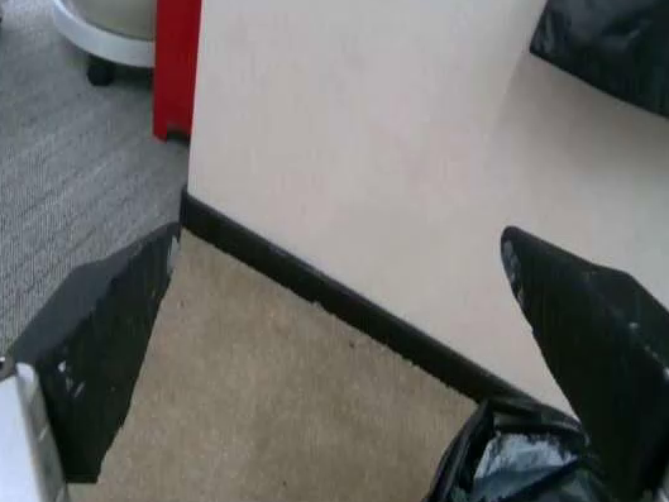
How far does the surface at x=535, y=304 sit from the surface at x=134, y=209? Answer: 74.4 centimeters
How far does the surface at x=81, y=242 sit from the surface at x=635, y=383? Answer: 72.8 centimeters
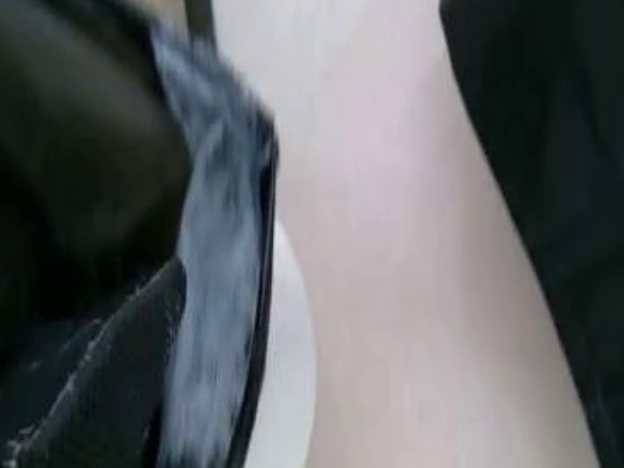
How far does the surface at x=373, y=104 sit from the surface at x=423, y=441? Answer: 18.5 centimeters
How far does the surface at x=449, y=250 sit from the surface at x=511, y=16? Answer: 14.2 centimeters
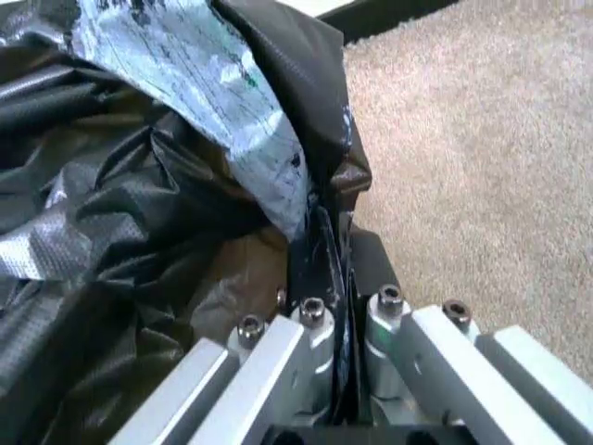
How far does the surface at x=383, y=194 sit from the surface at x=435, y=183? Answer: 6.4 centimeters
How far does the surface at x=440, y=92 sit from the surface at x=465, y=63? Answer: 5.4 centimeters
